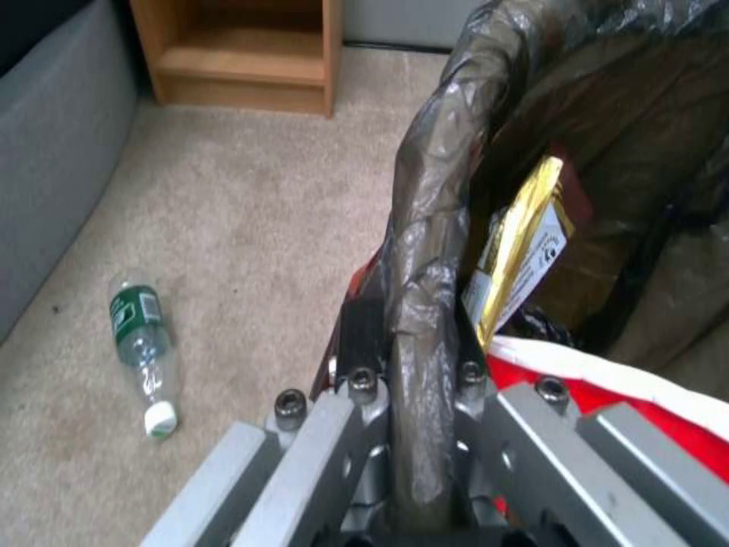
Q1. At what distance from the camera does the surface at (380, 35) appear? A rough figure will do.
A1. 113 cm

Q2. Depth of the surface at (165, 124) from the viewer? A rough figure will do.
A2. 83 cm

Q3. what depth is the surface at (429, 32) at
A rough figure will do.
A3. 112 cm

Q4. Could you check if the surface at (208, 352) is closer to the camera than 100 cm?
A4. Yes

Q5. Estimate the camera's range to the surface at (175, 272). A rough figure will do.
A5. 61 cm

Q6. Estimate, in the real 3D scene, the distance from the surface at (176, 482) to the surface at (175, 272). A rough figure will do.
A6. 27 cm

